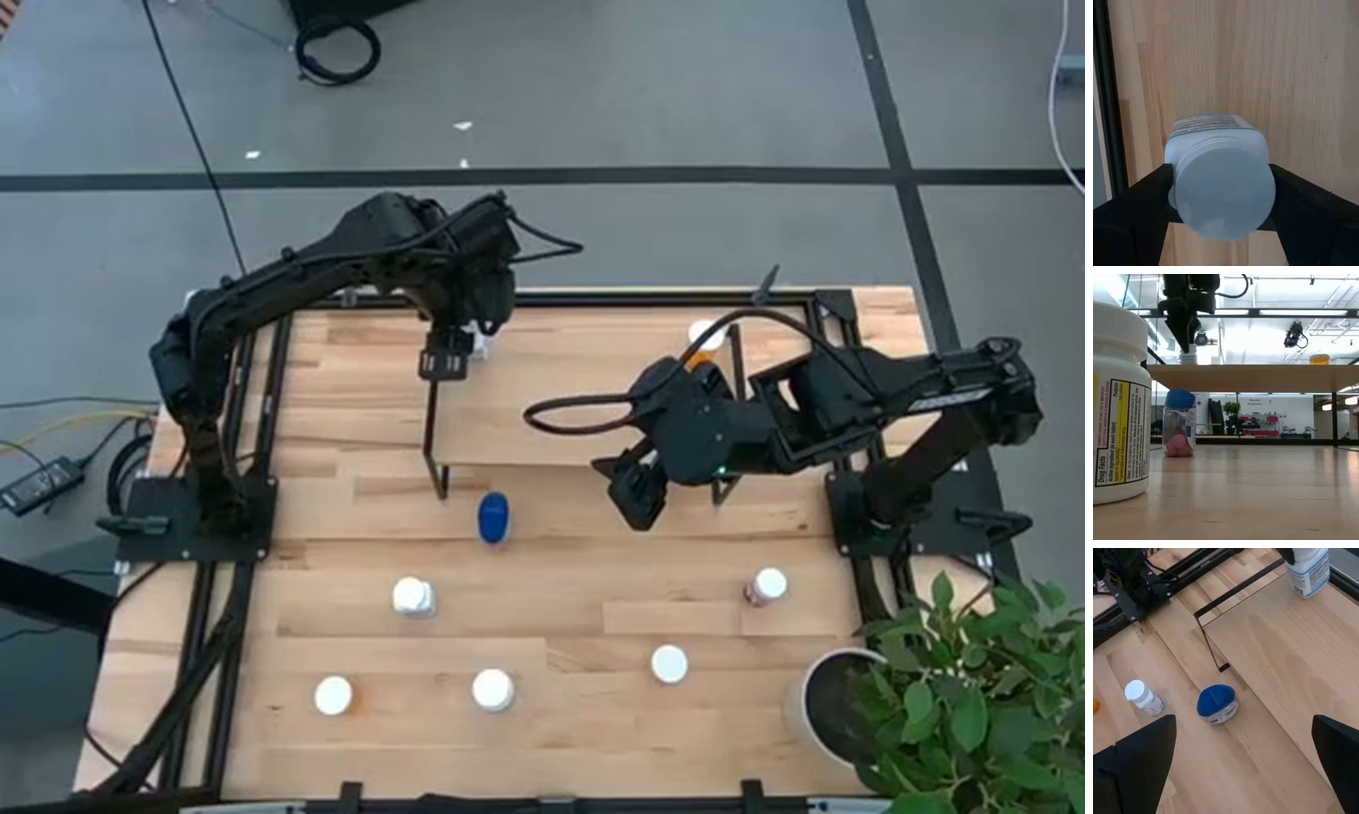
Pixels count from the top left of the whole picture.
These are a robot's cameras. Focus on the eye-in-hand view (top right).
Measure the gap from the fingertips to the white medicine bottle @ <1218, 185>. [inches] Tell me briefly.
The gap between the jaw tips and the white medicine bottle @ <1218, 185> is about 0.8 inches.

